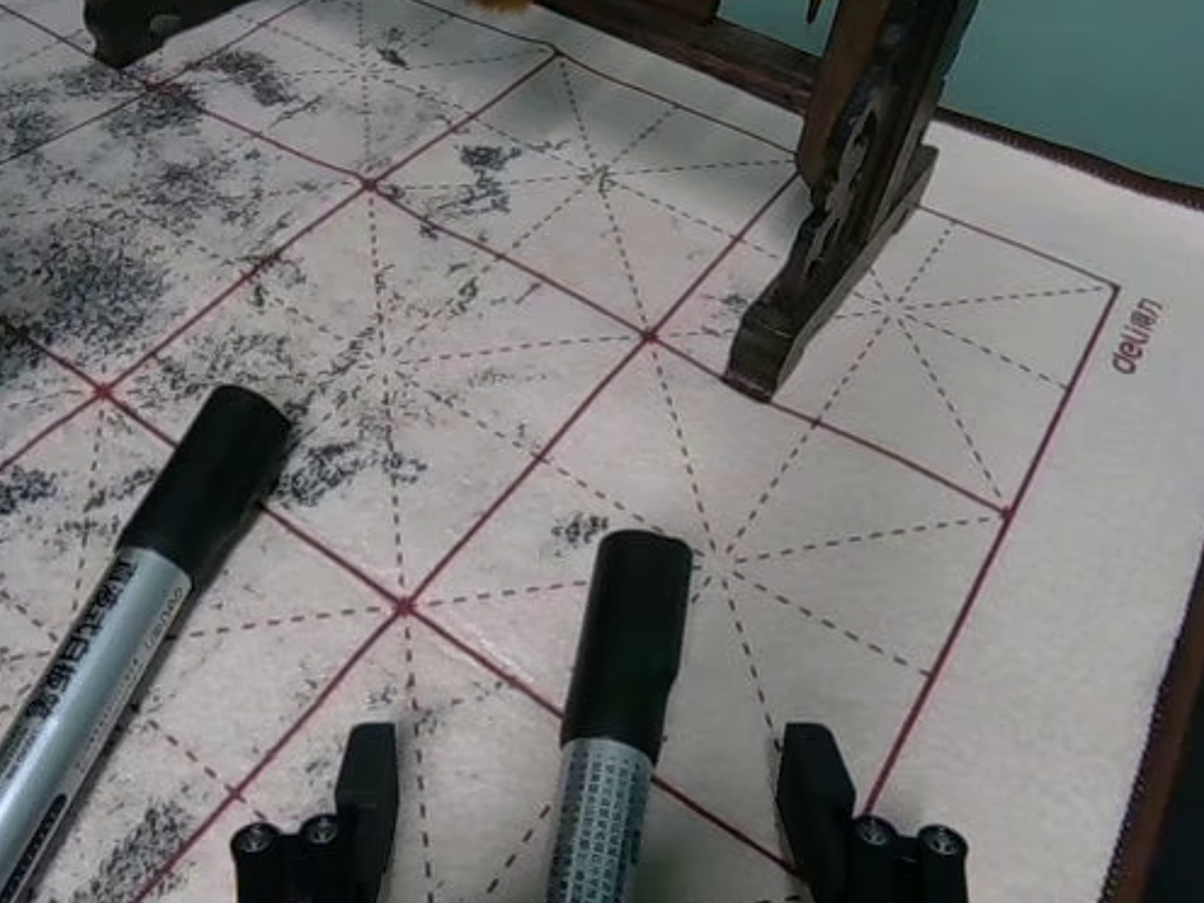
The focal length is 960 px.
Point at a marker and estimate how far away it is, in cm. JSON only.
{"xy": [224, 464], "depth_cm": 20.8}
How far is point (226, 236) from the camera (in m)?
0.272
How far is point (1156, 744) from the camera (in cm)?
18.7
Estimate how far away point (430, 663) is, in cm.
19.7
